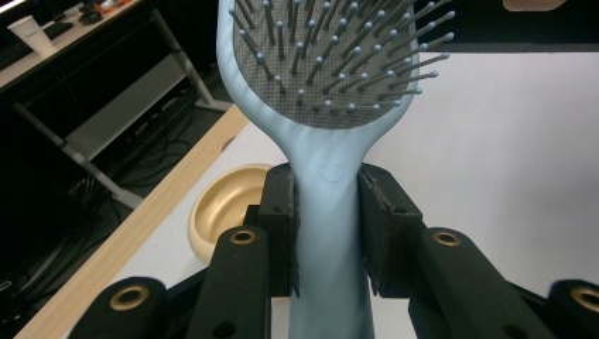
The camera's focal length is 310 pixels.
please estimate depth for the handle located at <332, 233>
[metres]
0.084m.
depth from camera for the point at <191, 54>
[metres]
1.966m.
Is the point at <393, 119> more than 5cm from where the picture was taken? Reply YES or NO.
YES.
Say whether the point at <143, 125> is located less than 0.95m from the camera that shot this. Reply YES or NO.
NO.
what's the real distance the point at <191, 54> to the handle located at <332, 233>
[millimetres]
2148mm.
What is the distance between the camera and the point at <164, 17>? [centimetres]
173.0cm.
